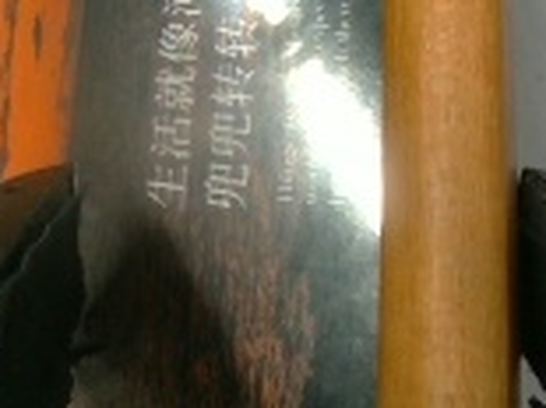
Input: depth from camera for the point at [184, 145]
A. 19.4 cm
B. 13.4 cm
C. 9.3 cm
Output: C. 9.3 cm
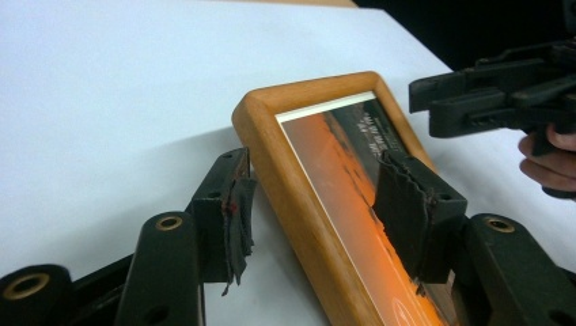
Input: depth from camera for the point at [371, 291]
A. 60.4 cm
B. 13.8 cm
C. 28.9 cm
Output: B. 13.8 cm
